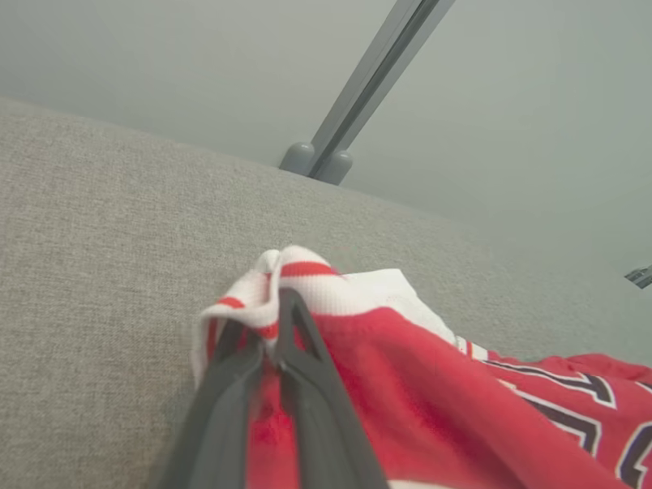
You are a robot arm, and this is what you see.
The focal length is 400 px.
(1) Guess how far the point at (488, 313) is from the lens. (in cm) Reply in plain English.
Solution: The point at (488, 313) sits about 28.5 centimetres away.
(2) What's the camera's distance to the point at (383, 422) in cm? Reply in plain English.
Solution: 12.5 centimetres.
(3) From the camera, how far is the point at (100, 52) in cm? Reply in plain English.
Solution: 42.1 centimetres or so.
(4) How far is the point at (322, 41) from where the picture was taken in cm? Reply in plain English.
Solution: Close to 48.4 centimetres.
